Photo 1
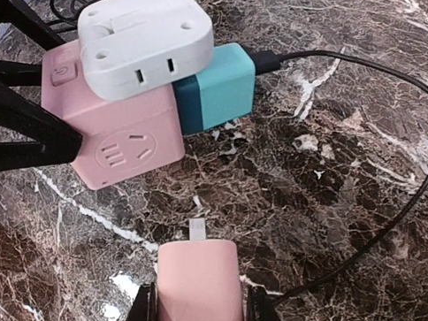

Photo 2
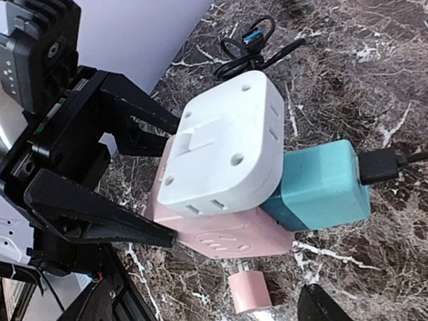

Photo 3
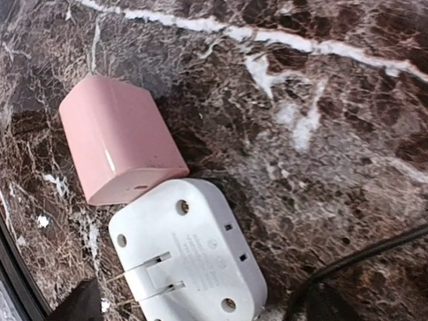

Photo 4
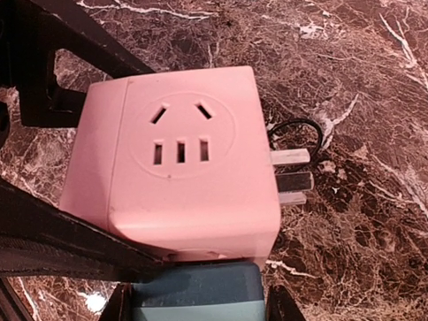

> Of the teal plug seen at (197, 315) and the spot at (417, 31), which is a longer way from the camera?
The spot at (417, 31)
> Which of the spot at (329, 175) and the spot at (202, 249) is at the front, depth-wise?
The spot at (202, 249)
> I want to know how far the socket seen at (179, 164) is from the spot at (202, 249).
2.3 centimetres
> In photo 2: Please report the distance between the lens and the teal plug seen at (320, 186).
11.8 centimetres
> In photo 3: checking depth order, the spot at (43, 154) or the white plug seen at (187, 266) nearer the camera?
The white plug seen at (187, 266)
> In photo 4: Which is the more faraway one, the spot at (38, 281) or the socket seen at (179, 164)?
The spot at (38, 281)
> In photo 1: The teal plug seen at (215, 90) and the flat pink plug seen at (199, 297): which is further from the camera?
The teal plug
